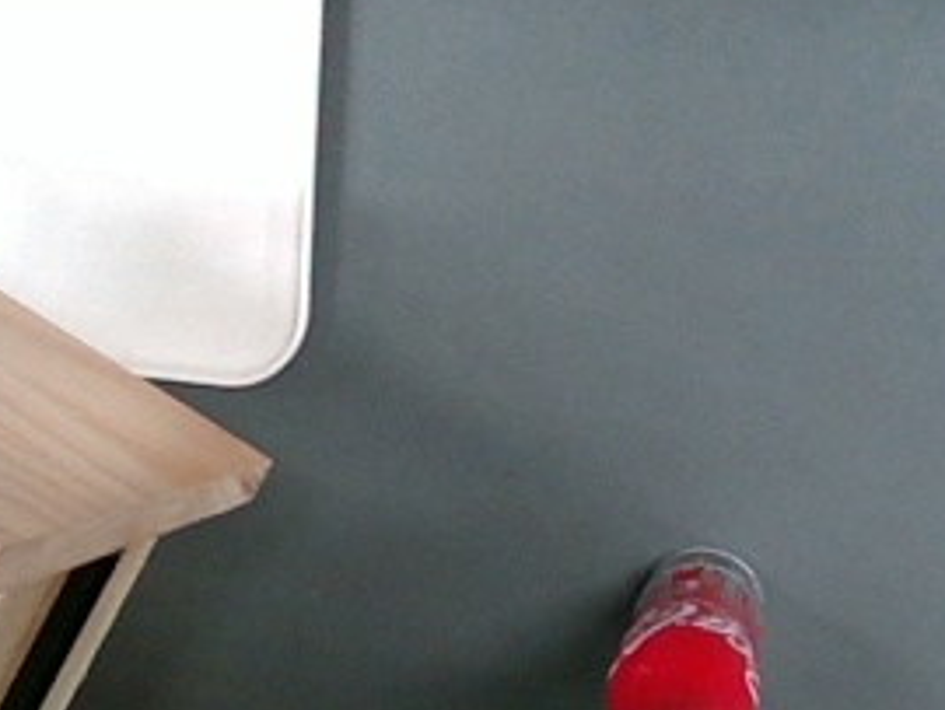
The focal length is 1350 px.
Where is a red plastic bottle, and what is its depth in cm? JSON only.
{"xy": [684, 676], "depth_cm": 44.4}
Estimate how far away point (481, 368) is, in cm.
57.0
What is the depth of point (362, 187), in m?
0.561
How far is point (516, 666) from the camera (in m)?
0.593
